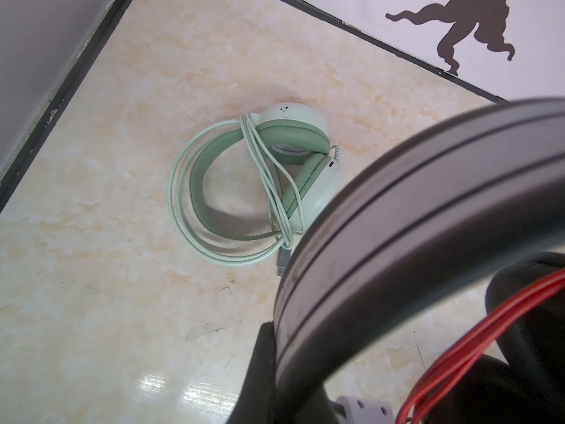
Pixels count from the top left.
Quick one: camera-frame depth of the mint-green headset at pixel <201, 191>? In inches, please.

12.6 inches

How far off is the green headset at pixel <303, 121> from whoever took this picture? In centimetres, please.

27.3 centimetres

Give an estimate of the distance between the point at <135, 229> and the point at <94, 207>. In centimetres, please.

5.8 centimetres

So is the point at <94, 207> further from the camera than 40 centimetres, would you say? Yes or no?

No

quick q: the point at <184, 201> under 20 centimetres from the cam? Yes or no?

No

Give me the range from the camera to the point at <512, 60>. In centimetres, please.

45.1 centimetres

